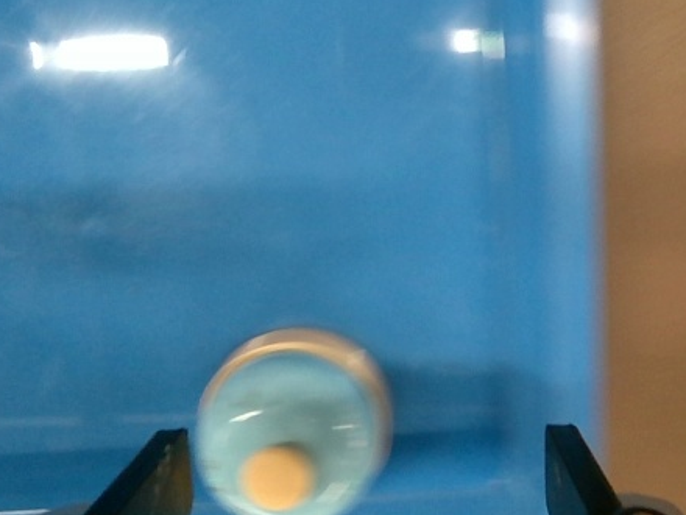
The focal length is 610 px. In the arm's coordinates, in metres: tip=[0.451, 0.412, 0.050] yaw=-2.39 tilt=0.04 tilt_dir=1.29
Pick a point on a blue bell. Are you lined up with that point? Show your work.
Blue bell: at (293, 431)
Going straight down, the gripper lands at: (379, 370)
Gap right in the picture ≈ -0.024 m
Gap up in the picture ≈ -0.008 m
Picture right, in the arm's axes = (cos(yaw), sin(yaw)) = (cos(-2.39), sin(-2.39)) = (-0.731, -0.683)
Picture up, in the arm's axes = (-sin(yaw), cos(yaw)) = (0.683, -0.731)
Move = gap right × picture right + gap up × picture up = -0.024 × (-0.731, -0.683) + (-0.008) × (0.683, -0.731) = (0.012, 0.022) m
New position = tip + move = (0.451, 0.412) + (0.012, 0.022) = (0.463, 0.434) m
Length of the move = √(0.012² + 0.022²) = 0.025 m
Lined up (within 0.02 m)? 0.025 ≥ 0.02, so no
